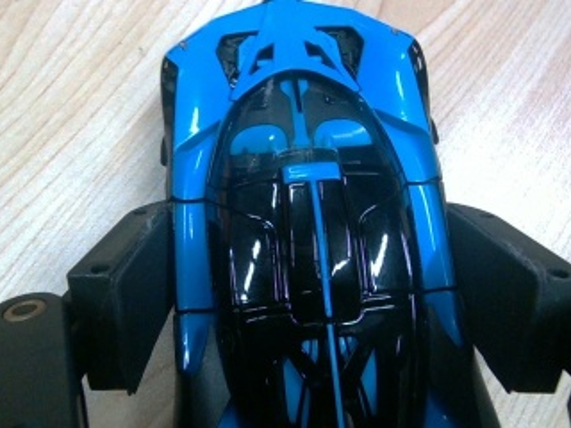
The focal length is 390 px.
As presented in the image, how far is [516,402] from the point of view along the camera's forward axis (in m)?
0.093

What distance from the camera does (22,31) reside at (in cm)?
12.7

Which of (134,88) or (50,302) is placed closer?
(50,302)

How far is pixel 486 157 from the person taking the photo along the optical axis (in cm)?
12.2

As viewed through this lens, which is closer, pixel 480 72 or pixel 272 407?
pixel 272 407

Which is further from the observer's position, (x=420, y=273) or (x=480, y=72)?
(x=480, y=72)

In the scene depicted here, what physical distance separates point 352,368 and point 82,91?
0.115 metres

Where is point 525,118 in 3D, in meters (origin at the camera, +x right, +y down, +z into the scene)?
(0.076, -0.030, 0.126)

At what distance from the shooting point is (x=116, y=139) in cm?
11.9

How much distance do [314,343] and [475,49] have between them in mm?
115

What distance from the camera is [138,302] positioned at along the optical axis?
69mm

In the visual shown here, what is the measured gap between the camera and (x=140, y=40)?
0.128 m

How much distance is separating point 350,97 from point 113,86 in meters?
0.081

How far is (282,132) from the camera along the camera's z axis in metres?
0.081

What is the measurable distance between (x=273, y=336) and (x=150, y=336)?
0.082 ft

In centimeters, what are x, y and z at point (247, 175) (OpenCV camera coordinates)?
(-0.8, -0.8, 7.9)

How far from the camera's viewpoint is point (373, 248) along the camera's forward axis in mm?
76
